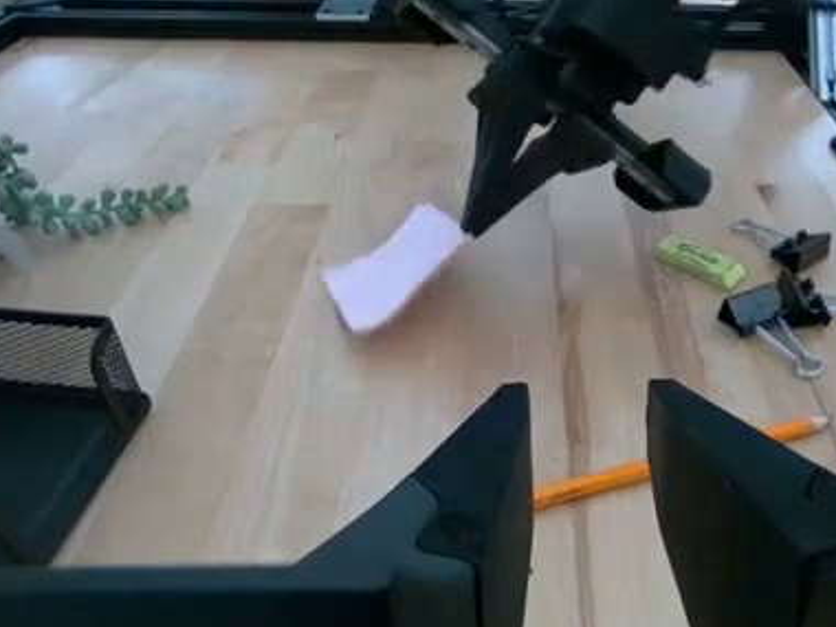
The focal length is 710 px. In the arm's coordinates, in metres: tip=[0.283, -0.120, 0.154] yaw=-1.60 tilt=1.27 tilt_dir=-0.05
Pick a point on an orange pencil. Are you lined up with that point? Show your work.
Orange pencil: pixel (625, 474)
Spot straight below the gripper: below the image
Gap right in the image ≈ 0.045 m
Gap up in the image ≈ 0.109 m
Image right, in the arm's axes = (cos(yaw), sin(yaw)) = (cos(-1.60), sin(-1.60)) = (-0.029, -1.000)
Image up, in the arm's axes = (-sin(yaw), cos(yaw)) = (1.000, -0.029)
Move = gap right * image right + gap up * image up = 0.045 * (-0.029, -1.000) + 0.109 * (1.000, -0.029) = (0.108, -0.048) m
Goal = tip + move = (0.283, -0.120) + (0.108, -0.048) = (0.391, -0.168) m
Distance to move = sqrt(0.108^2 + (-0.048)^2) = 0.118 m
Lined up (within 0.02 m)? 0.118 >= 0.02, so no
